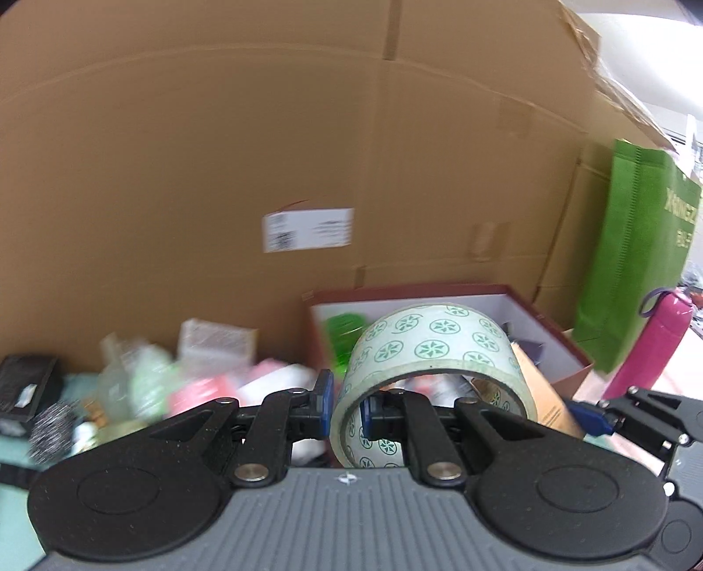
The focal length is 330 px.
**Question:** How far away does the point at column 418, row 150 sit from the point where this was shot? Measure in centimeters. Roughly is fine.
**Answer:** 29 centimeters

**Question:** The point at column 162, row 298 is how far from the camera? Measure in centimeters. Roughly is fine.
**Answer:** 30 centimeters

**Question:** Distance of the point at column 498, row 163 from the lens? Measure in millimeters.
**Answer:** 329 millimeters

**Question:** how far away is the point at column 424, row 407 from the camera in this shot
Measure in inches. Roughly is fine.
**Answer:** 4 inches

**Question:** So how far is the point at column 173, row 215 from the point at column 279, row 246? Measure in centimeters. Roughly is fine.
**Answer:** 11 centimeters

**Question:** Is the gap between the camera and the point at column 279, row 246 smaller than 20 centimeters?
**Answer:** no

